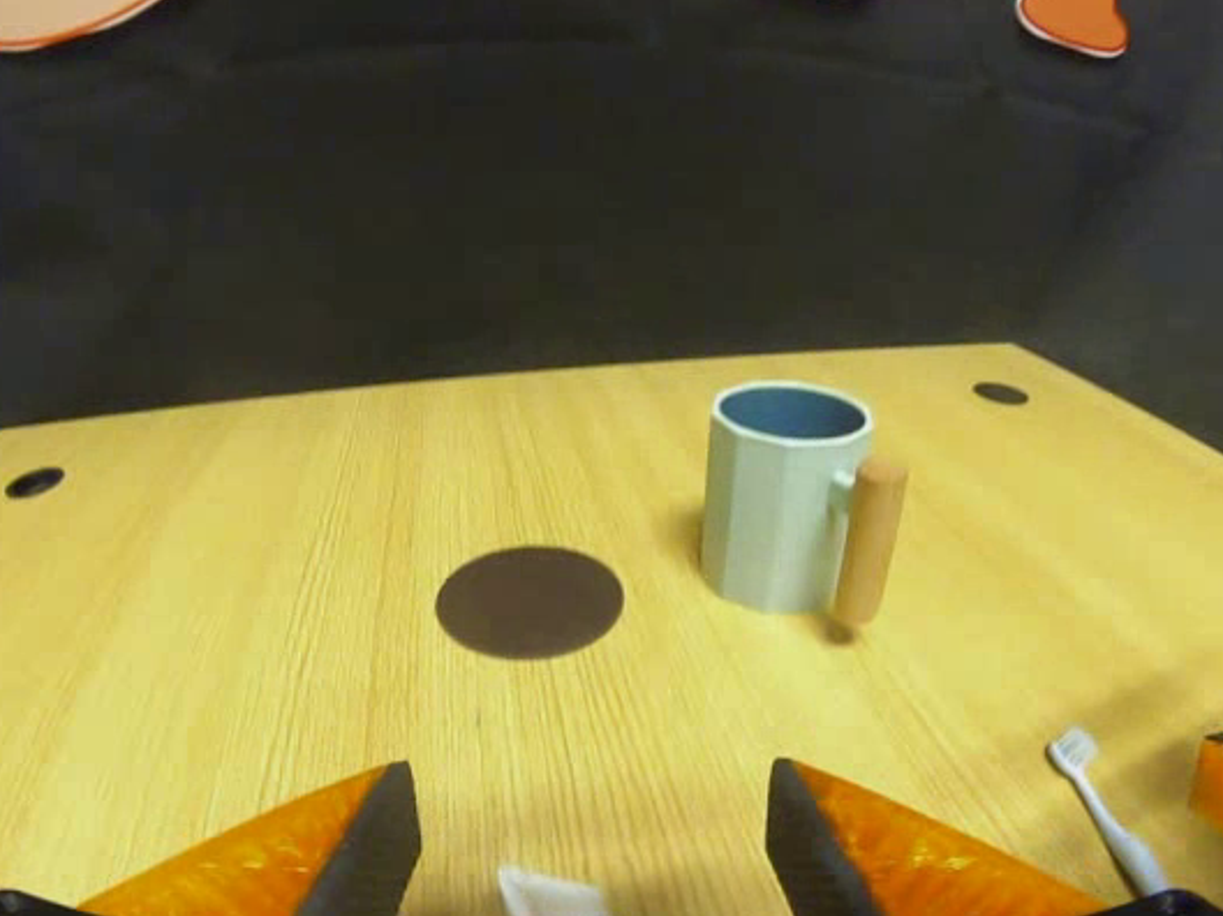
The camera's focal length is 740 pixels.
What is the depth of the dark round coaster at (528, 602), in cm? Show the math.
True size ~ 8.6 cm
Opposite edges: (435, 602), (623, 602)
Size in pixels = 623 - 435 = 188 px
Distance = focal length * true size / size in pixels = 740 * 8.6 / 188 = 33.9 cm
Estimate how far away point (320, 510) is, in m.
0.406
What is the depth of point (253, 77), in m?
0.421
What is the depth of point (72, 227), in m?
0.455
